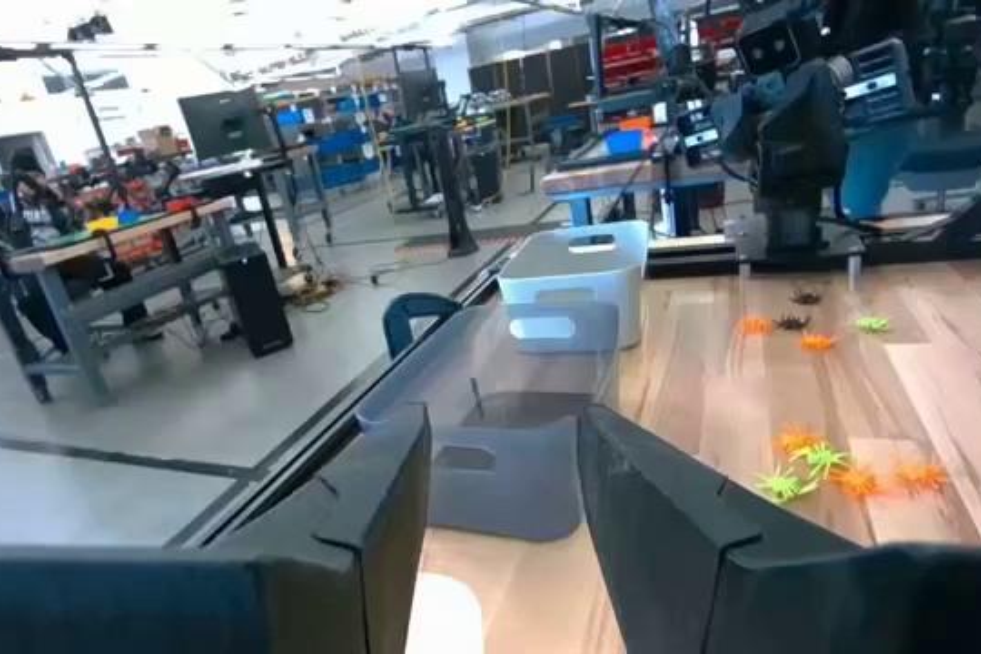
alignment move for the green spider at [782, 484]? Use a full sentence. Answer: For the TCP to aim directly at the green spider at [782, 484], the required in-plane correction is 184 millimetres to the right and 149 millimetres down.
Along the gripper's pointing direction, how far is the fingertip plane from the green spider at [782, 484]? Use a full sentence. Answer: The fingertips would draw level with the green spider at [782, 484] after a forward move of 202 millimetres.
